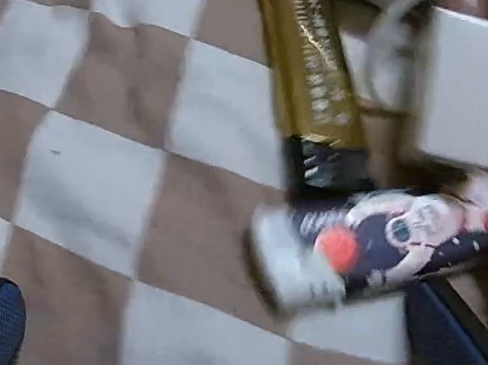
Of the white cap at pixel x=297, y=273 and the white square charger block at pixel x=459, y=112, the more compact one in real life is the white cap.
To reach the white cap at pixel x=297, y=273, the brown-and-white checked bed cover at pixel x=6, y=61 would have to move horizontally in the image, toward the right.
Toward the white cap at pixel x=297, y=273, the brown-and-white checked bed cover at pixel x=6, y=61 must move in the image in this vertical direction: down.
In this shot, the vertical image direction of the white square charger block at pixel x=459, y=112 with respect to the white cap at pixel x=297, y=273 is up.
